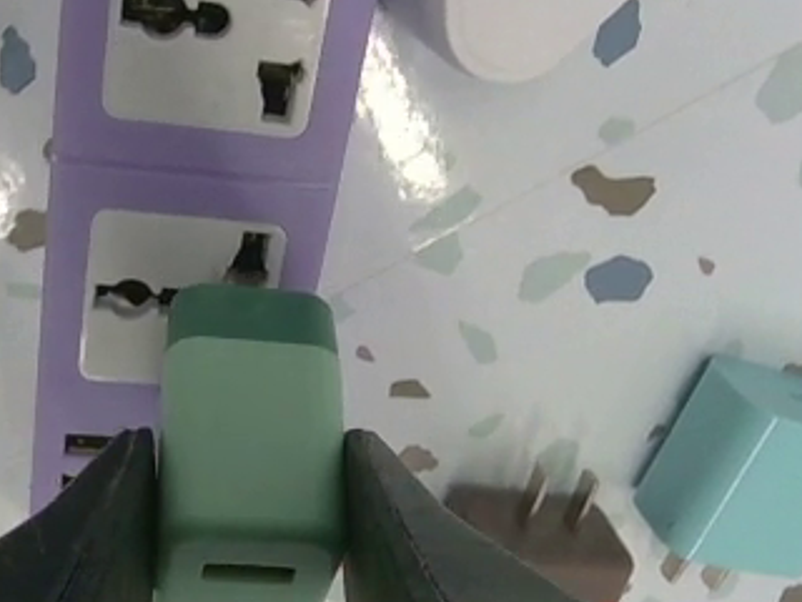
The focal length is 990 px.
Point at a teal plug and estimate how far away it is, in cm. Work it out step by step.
Position in the image: (251, 387)
Edges: (161, 466), (339, 472)
Span in the image = √((339 − 161)² + (472 − 466)²) = 178 px
Physical span ≈ 2.4 cm
Depth = focal length × physical span ÷ span in the image = 990 × 2.4 ÷ 178 = 13.3 cm
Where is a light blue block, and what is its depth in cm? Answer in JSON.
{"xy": [770, 455], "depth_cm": 21.6}
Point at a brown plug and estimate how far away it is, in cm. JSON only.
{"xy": [557, 533], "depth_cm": 23.3}
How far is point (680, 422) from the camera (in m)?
0.23
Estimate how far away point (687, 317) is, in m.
0.23
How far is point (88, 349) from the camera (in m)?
0.18
